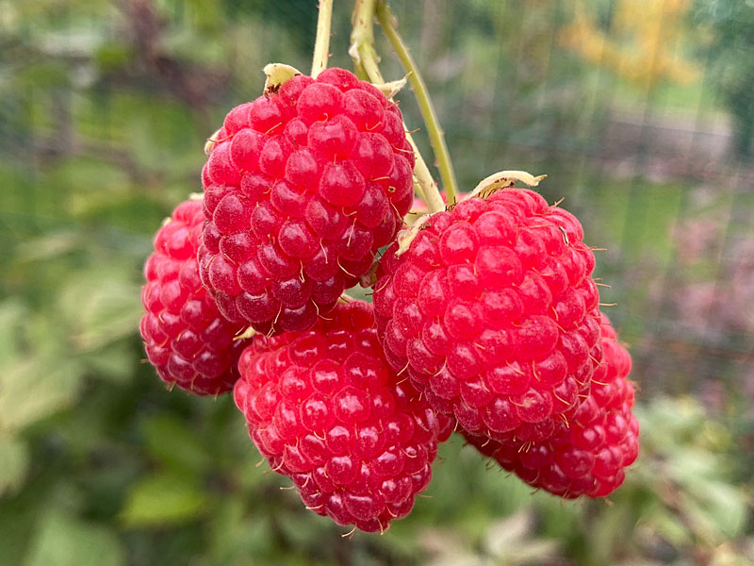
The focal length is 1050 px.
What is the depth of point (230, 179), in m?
0.10
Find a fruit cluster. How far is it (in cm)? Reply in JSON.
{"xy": [419, 333], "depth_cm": 9.8}
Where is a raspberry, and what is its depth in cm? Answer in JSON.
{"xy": [303, 199], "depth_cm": 9.7}
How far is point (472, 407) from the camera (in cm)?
9.9
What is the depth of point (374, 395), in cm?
10.6
